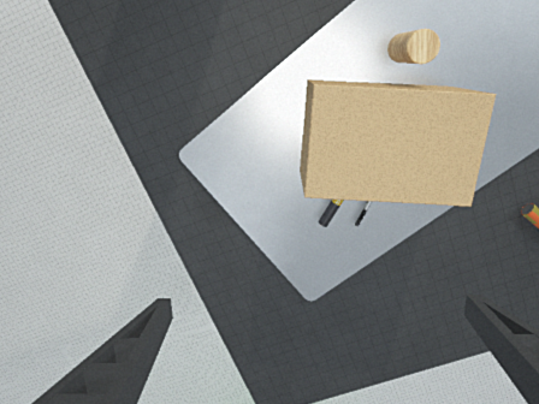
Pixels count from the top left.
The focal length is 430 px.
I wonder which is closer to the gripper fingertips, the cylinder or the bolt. the cylinder
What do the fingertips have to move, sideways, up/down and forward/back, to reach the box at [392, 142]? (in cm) 7 cm to the right, 2 cm up, 20 cm forward
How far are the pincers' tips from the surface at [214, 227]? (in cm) 32 cm
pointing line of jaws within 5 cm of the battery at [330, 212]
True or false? false
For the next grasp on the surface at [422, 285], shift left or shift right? right
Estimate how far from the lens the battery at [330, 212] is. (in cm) 42 cm
